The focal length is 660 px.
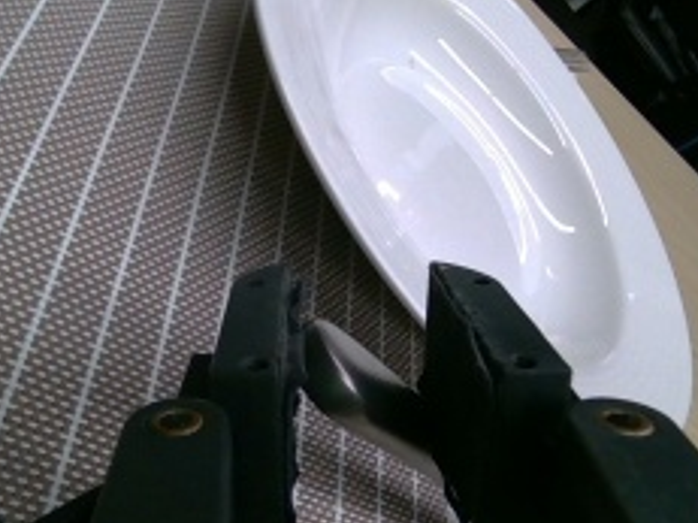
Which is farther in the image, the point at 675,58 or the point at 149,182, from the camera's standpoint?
the point at 675,58

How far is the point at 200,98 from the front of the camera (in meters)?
0.18

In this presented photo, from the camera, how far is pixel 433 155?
0.801 feet

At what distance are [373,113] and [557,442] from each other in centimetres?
16.8

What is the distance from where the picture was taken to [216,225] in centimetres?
16.3

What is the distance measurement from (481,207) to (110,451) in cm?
17.4

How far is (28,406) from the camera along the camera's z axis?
4.39 inches

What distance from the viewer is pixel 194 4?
200 mm

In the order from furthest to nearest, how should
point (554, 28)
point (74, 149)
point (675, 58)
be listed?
point (675, 58) → point (554, 28) → point (74, 149)

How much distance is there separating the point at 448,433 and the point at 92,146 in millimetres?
105

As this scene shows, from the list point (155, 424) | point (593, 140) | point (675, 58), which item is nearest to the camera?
point (155, 424)

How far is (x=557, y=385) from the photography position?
0.08 m

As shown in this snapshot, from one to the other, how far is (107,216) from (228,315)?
6.8cm

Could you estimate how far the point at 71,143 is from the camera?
0.474ft

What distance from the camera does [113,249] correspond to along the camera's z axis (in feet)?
0.46

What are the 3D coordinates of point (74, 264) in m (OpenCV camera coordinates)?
(-0.056, 0.001, 0.131)

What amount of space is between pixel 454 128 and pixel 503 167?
0.03 m

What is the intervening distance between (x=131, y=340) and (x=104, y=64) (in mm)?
74

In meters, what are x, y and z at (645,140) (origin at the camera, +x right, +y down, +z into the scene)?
(0.221, -0.090, 0.508)

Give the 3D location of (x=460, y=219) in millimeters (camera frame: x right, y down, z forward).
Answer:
(39, -15, 238)

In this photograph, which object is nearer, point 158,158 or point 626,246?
point 158,158

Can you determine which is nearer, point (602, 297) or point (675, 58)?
point (602, 297)

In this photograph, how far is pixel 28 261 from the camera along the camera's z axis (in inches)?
4.89
